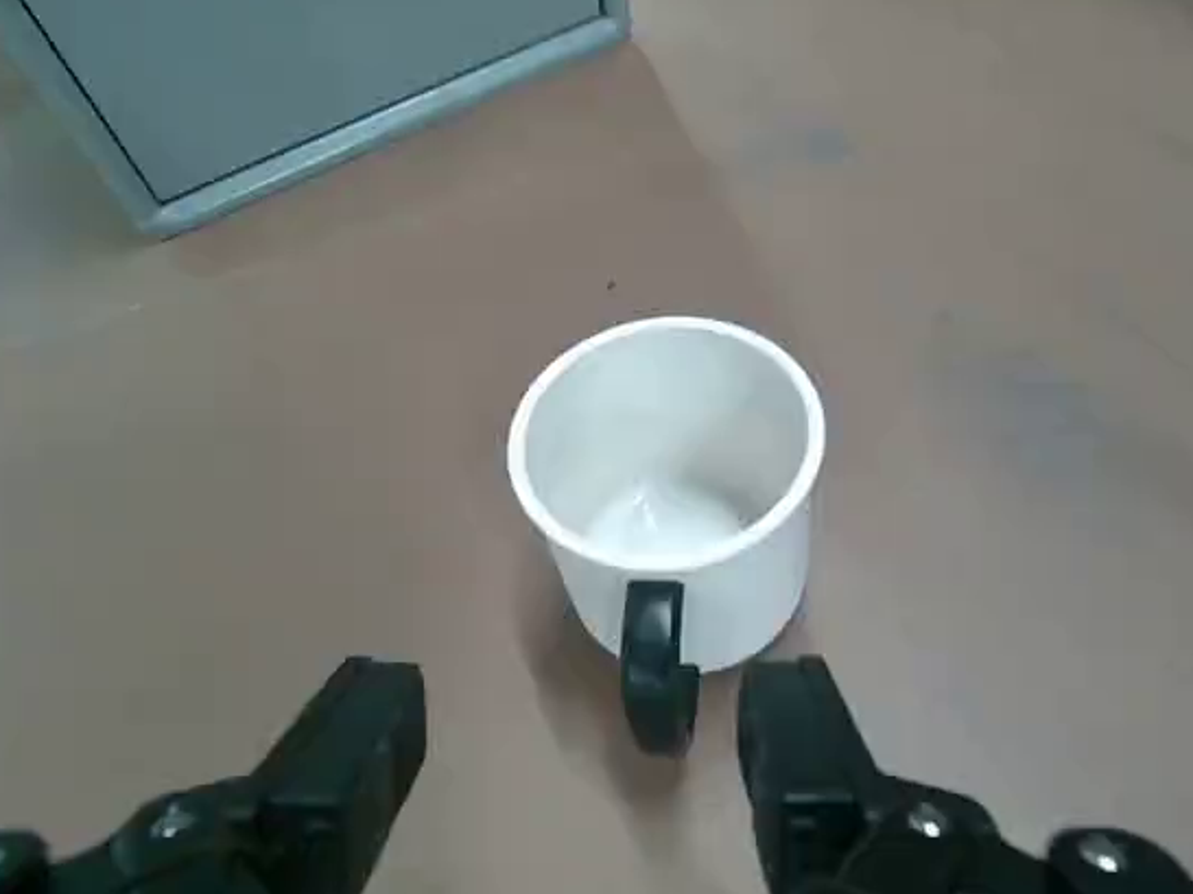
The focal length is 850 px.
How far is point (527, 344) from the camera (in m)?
0.407
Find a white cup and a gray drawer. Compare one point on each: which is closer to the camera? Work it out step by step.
White cup: pixel (676, 475), depth ≈ 32.9 cm
Gray drawer: pixel (306, 16), depth ≈ 48.2 cm
Compare the depths: 32.9 < 48.2
Closer: white cup
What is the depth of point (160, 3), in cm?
44.1
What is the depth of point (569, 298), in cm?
42.5
